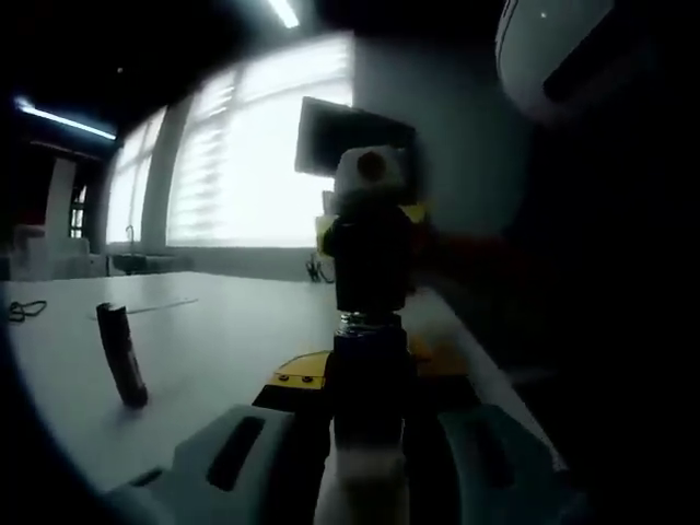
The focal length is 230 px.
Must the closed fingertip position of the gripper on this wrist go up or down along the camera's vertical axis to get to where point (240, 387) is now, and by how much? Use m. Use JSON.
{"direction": "down", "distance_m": 0.080}

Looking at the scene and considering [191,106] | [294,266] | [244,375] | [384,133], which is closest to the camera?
[244,375]

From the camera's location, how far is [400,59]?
1179 millimetres

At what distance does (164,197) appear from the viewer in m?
1.675

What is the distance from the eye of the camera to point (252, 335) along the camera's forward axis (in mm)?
317

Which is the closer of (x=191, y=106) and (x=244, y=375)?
(x=244, y=375)

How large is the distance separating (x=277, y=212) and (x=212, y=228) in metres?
0.607

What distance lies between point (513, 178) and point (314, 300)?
119.3 centimetres

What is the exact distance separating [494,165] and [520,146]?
0.806ft

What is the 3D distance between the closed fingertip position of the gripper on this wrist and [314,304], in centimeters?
41.6

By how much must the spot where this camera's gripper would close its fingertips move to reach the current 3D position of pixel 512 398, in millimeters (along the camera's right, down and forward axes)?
(136, 73, 12)

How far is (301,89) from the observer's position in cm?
135.3

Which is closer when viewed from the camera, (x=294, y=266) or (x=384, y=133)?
(x=384, y=133)

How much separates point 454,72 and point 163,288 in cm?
191.0

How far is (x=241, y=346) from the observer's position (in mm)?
274

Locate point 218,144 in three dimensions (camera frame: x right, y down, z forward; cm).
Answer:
(-115.3, -91.7, 151.2)

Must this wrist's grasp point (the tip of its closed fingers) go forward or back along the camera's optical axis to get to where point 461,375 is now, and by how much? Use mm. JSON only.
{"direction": "back", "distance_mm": 44}

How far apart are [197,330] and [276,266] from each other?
3.647 feet

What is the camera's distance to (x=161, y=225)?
1.676 m

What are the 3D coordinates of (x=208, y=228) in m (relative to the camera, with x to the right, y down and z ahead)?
(-1.145, -0.210, 1.512)

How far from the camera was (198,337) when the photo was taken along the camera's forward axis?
27.3cm

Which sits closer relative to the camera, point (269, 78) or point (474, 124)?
point (474, 124)

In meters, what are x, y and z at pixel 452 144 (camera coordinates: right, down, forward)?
(0.529, -0.614, 1.108)

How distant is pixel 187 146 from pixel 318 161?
5.840 ft

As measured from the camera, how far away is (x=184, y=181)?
5.256 feet

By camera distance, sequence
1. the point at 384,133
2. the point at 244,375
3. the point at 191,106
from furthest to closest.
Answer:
the point at 191,106, the point at 384,133, the point at 244,375

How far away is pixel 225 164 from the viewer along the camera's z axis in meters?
1.483
